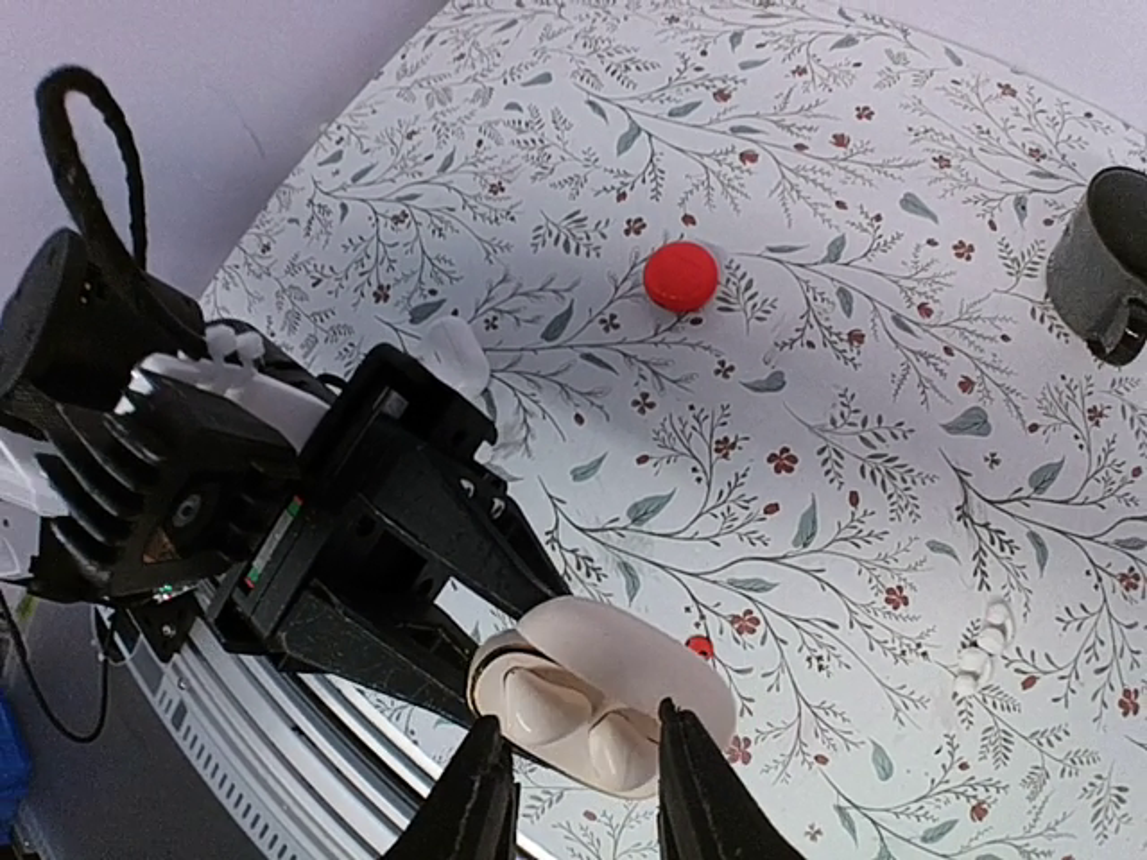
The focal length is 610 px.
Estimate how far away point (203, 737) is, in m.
0.39
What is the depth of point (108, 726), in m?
0.42
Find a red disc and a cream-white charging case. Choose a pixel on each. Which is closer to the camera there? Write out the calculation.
Red disc: pixel (683, 273), depth ≈ 37.9 cm
Cream-white charging case: pixel (576, 681), depth ≈ 11.9 cm
Compare the depths: 11.9 < 37.9
Answer: cream-white charging case
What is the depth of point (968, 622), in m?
0.28
